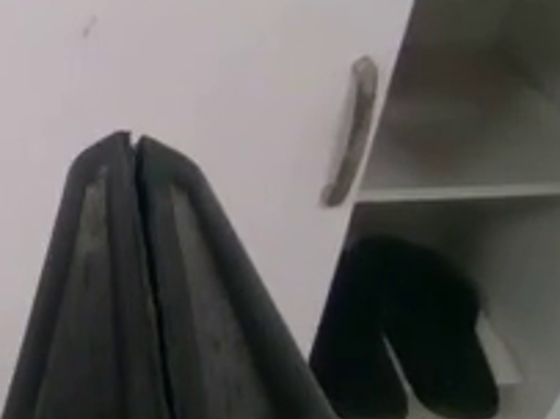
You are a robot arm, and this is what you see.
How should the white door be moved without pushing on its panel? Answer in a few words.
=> Grip the handle and swing gently.
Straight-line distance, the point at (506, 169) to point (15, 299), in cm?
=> Going straight from the point at (506, 169) to point (15, 299) covers 36.2 centimetres.
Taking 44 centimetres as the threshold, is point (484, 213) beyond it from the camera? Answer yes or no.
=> yes
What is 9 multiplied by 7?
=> 9 multiplied by 7 is 63.
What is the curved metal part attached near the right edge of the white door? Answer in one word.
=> Handle
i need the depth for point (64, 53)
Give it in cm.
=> From the look of it, point (64, 53) is 45.2 centimetres from the camera.
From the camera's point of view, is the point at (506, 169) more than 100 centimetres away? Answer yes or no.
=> no
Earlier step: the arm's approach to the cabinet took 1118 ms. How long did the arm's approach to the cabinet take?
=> The approach took 1118 ms.
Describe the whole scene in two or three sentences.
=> A white cabinet has a door with a curved metal handle, and to the right of it are open compartments. The upper compartment looks empty, while a dark, rounded item sits in the lower one. The dark fingers of a gripper reach up from the lower left.
